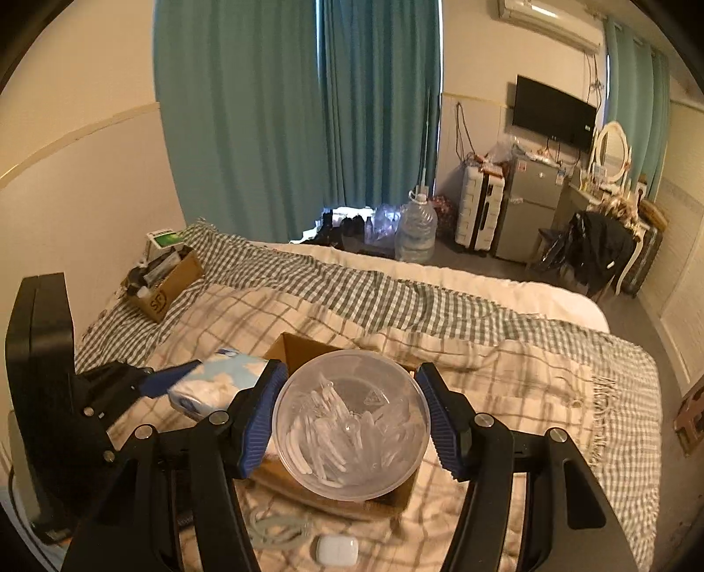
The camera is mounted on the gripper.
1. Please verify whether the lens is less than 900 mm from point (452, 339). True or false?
True.
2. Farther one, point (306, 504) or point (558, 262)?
Looks like point (558, 262).
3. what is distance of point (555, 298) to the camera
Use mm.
The camera is 625 mm from point (555, 298).
